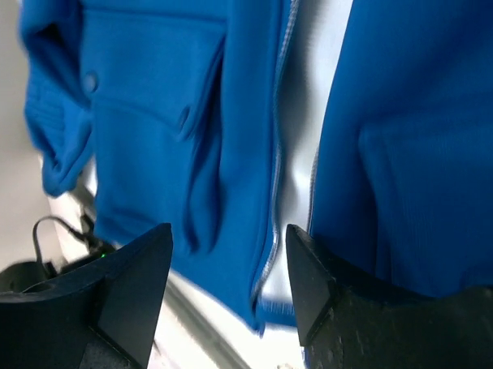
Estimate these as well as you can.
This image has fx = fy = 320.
Are both of these false from the camera's view: 'the flap pocket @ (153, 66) is left of the gripper' and 'the gripper is right of the flap pocket'? No.
If a printed copy of the photo were rotated by 180 degrees once, where would the flap pocket be, right or left? Right.
